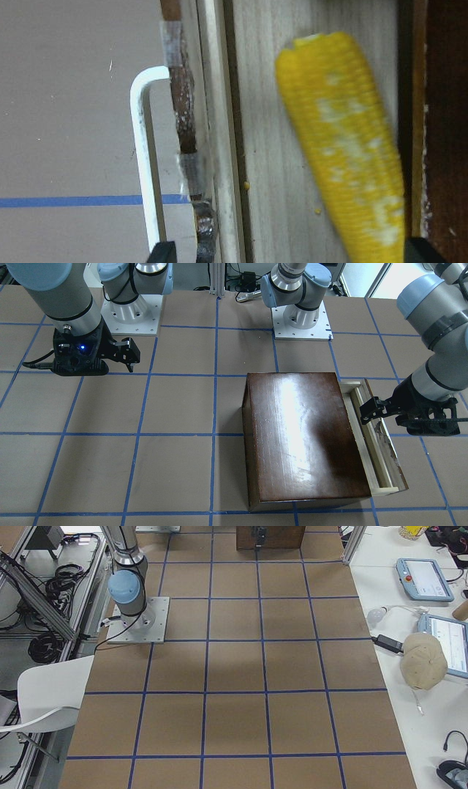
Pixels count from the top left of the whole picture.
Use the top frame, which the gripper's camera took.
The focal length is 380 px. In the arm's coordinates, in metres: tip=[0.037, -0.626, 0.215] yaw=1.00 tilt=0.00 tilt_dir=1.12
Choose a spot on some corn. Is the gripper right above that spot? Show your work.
Corn: pixel (347, 159)
Where the gripper would land: (278, 188)
Error right in the picture ~ 0.037 m
Error up in the picture ~ 0.026 m
Picture right, in the arm's axes = (cos(yaw), sin(yaw)) = (cos(1.00), sin(1.00)) = (0.540, 0.841)
Picture up, in the arm's axes = (-sin(yaw), cos(yaw)) = (-0.841, 0.540)
Move = error right * picture right + error up * picture up = 0.037 * (0.540, 0.841) + 0.026 * (-0.841, 0.540) = (-0.002, 0.045) m
New position = tip + move = (0.037, -0.626) + (-0.002, 0.045) = (0.035, -0.581) m
Distance to move = sqrt((-0.002)**2 + 0.045**2) = 0.045 m
Lined up (within 0.02 m)? 0.045 >= 0.02, so no
